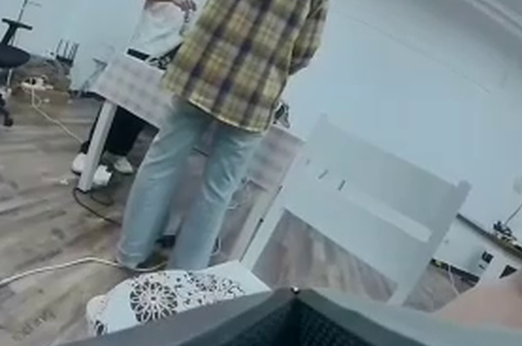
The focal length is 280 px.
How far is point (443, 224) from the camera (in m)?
0.499
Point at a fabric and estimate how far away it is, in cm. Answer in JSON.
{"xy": [245, 44], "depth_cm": 88.1}
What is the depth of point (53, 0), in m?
1.977
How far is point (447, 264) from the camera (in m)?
2.881
